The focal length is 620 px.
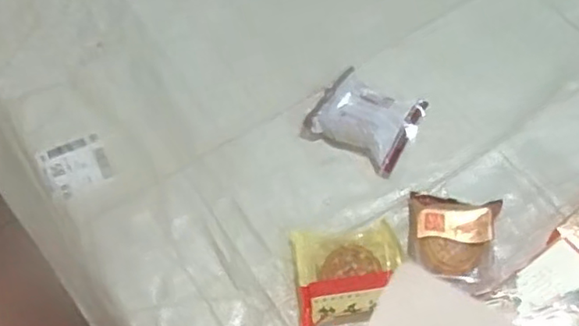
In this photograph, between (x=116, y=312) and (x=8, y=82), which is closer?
(x=116, y=312)

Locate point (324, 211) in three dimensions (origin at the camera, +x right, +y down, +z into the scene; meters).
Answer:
(0.045, 0.060, 0.768)

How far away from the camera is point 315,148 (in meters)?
0.813

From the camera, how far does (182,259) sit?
2.427 ft

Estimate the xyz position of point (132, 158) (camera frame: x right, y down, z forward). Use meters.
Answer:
(-0.199, -0.005, 0.829)

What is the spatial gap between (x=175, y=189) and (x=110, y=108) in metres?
0.160

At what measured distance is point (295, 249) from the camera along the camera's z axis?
745 mm

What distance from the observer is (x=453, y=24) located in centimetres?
88.7

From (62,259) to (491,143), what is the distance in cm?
54.3

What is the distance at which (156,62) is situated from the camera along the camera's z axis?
2.954ft

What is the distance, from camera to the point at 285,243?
75.2 cm

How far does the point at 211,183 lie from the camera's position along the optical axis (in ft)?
2.629

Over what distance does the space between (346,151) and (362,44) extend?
0.169 metres

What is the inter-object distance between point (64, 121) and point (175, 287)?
0.939ft

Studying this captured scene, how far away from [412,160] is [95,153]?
1.336ft

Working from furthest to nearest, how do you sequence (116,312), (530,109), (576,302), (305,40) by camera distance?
(305,40) → (530,109) → (116,312) → (576,302)

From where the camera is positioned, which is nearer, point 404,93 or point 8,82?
point 404,93

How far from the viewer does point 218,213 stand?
781mm

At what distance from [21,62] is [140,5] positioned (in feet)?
0.599

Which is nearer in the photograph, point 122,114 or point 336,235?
point 336,235

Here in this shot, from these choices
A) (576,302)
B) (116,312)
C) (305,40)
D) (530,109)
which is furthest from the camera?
(305,40)

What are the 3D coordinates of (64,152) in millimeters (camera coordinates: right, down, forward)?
(-286, -13, 841)

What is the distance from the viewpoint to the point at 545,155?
2.489ft
